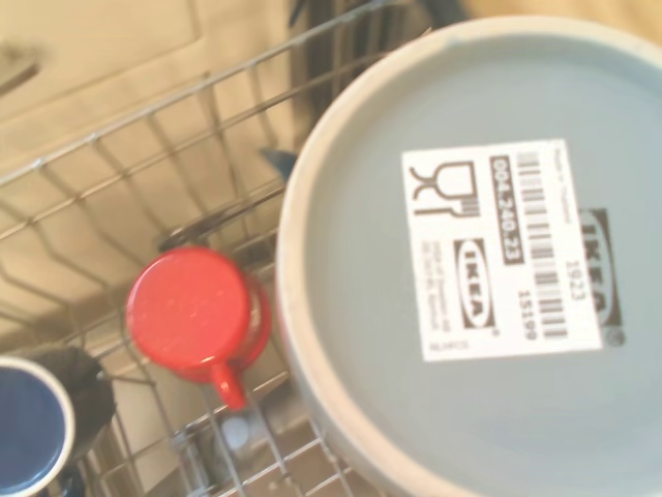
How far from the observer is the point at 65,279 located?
1.602 feet

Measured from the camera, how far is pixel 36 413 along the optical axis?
375 millimetres

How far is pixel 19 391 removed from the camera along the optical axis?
14.78 inches

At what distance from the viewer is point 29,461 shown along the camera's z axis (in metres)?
0.37

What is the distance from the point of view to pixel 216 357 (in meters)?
0.39

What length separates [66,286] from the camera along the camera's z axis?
0.50 metres

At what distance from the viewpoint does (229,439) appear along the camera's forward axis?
456 millimetres

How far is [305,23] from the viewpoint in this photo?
41.8 cm

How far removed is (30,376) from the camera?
0.38 m
